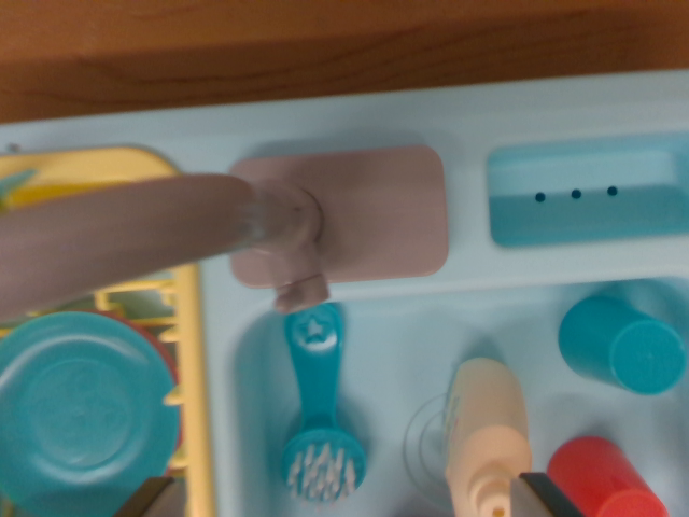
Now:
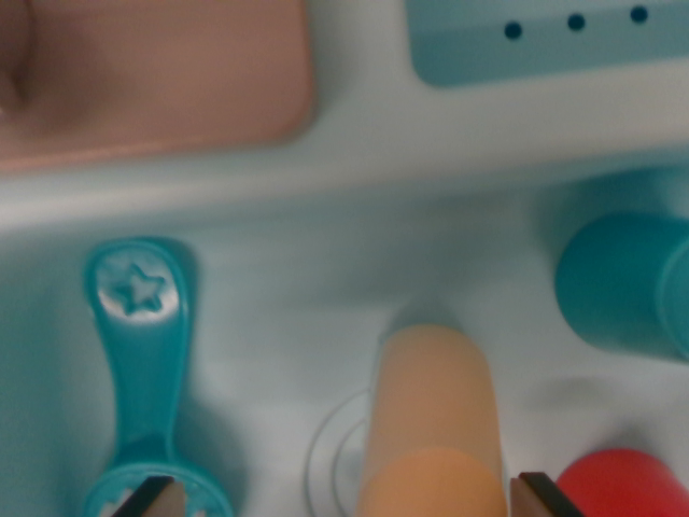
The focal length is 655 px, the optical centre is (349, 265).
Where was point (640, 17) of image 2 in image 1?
[612, 193]
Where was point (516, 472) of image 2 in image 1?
[530, 447]
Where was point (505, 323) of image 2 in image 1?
[528, 359]
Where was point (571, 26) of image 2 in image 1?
[573, 196]
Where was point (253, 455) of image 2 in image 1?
[374, 429]
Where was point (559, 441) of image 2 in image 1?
[557, 430]
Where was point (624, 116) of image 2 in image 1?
[595, 266]
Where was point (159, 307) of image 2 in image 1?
[324, 339]
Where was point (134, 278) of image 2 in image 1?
[311, 322]
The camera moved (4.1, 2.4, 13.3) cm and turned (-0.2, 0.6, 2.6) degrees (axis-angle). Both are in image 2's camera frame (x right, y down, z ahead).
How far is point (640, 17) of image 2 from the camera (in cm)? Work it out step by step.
In image 1: (612, 193)
Lens distortion: small
With the camera's turn undone = (612, 193) rotated by (0.2, -0.6, -2.6) degrees = (601, 179)
Shift in y = 179 - 17 = 162 px
Pixels from centre = 179 - 265 = -86 px
Depth = (focal length × move down - pixels from centre × move ahead) / shift = (655 × 2.4 - (-86) × 13.3) / 162 = (1572 - (-1143.8)) / 162 = 2715.8 / 162 = 16.8 cm
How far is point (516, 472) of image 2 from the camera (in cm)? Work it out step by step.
In image 1: (530, 447)
Lens distortion: small
With the camera's turn undone = (530, 447) rotated by (0.2, -0.6, -2.6) degrees = (530, 436)
Shift in y = 436 - 472 = -36 px
Pixels from centre = 436 - 265 = 171 px
Depth = (focal length × move down - pixels from centre × move ahead) / shift = (655 × 2.4 - 171 × 13.3) / (-36) = (1572 - 2274.3) / (-36) = -702.3 / (-36) = 19.5 cm
